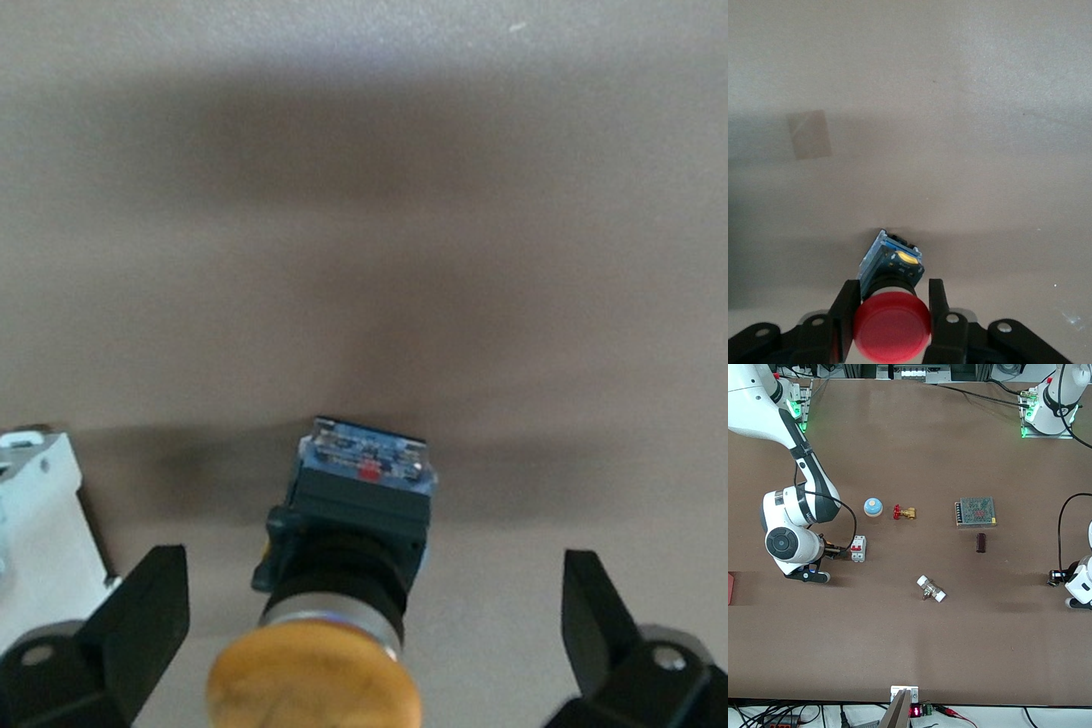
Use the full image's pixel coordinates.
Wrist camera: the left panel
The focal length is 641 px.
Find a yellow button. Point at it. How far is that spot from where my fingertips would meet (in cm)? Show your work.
Where the fingertips would meet: at (381, 567), depth ≈ 16.4 cm
Yellow button: at (312, 687), depth ≈ 10.7 cm
Forward = object depth - fingertip depth = 10.7 - 16.4 = -5.7 cm
Right of the fingertips ≈ -0.8 cm
Down from the fingertips ≈ 0.0 cm
Straight-line distance = √(forward² + right² + down²) = √((-5.7)² + (-0.8)² + 0.0²) = 5.8 cm
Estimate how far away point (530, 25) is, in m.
0.140
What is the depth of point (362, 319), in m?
0.165
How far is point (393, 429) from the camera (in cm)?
17.8
